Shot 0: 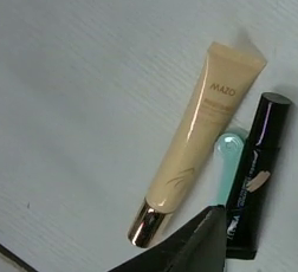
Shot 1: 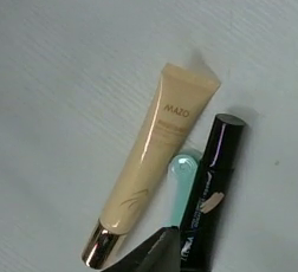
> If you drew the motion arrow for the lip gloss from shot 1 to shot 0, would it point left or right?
right
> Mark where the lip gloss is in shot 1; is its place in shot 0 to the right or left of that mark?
right
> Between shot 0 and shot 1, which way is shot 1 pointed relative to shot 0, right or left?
right
